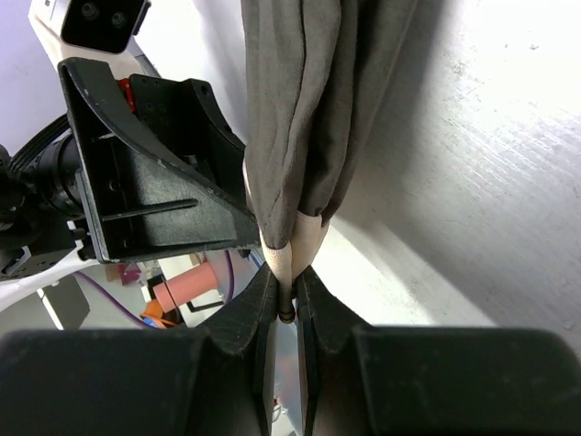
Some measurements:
**Question:** Work out how far the spot at (521, 299) is from the camera's viewpoint. Use inches. No need to be exact. Use a full sentence.
**Answer:** Relative to the camera, the spot at (521, 299) sits at a depth of 4in.

**Question:** Which lies at a shorter distance from the camera: the spot at (537, 89) or the spot at (162, 71)? Use a full sentence.
**Answer:** In this photo, of the spot at (537, 89) and the spot at (162, 71), the one closer to the camera is the spot at (537, 89).

**Question:** Find the distance between the spot at (518, 38) and the spot at (430, 34). Use inches. No need to be exact. Use a full sentence.
**Answer:** The real-world distance between the spot at (518, 38) and the spot at (430, 34) is approximately 1in.

**Question:** From this vantage point, how far off is the spot at (518, 38) in inches? No need to be exact. Use a full sentence.
**Answer:** Measured from the camera, the spot at (518, 38) is 3in away.

**Question:** What is the true 3D distance from the spot at (521, 299) to the spot at (491, 38) in inches? No need to be exact. Use a full sentence.
**Answer:** In the real scene, the spot at (521, 299) and the spot at (491, 38) are separated by 3in, point to point.

